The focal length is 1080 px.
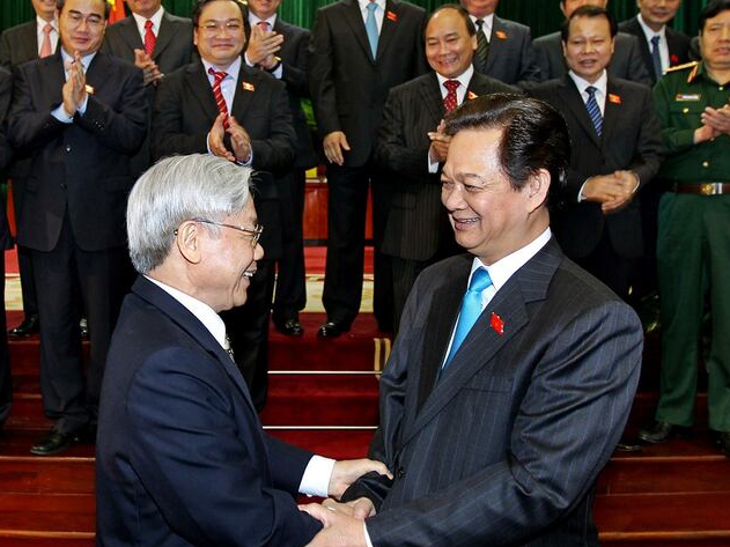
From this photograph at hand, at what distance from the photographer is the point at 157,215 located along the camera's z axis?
6.45ft

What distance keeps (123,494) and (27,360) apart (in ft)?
10.7

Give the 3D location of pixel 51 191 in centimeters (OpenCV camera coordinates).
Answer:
(-124, -32, 422)

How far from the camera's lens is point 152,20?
5.20 m

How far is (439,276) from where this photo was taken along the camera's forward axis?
7.37 feet

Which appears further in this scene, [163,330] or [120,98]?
[120,98]

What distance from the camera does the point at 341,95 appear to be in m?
5.04

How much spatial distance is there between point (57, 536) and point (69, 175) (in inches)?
54.6

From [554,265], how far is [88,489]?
8.76ft

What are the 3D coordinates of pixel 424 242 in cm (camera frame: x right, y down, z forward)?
(24, -13, 439)

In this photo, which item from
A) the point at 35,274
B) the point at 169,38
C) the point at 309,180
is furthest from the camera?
the point at 309,180

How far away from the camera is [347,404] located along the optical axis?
469cm

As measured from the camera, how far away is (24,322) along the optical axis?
509 cm

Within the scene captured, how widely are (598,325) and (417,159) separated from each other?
8.24 feet

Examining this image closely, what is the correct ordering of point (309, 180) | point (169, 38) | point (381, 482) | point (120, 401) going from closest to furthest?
point (120, 401) < point (381, 482) < point (169, 38) < point (309, 180)

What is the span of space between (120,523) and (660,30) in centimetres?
458

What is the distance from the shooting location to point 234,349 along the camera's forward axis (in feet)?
14.3

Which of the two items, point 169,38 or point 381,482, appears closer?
point 381,482

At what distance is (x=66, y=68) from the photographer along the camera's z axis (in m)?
4.30

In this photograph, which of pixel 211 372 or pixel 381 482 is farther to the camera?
pixel 381 482

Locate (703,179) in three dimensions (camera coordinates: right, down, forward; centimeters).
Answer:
(137, -38, 439)

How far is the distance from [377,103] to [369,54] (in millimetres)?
242

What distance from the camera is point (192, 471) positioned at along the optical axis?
1.80 m
